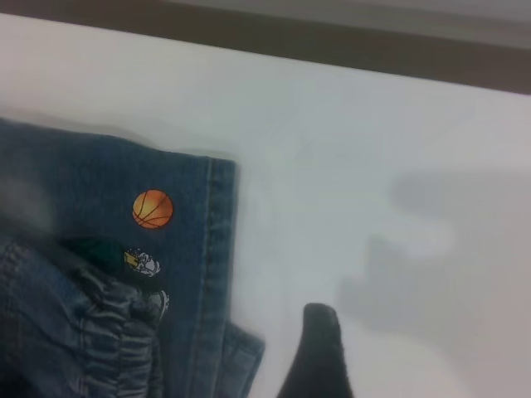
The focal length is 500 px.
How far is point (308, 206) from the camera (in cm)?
36.9
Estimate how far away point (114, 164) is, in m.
0.38
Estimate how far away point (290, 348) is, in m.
0.36
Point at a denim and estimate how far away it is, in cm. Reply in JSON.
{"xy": [72, 186], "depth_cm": 37.6}
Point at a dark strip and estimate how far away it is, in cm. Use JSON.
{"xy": [473, 64], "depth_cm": 37.7}
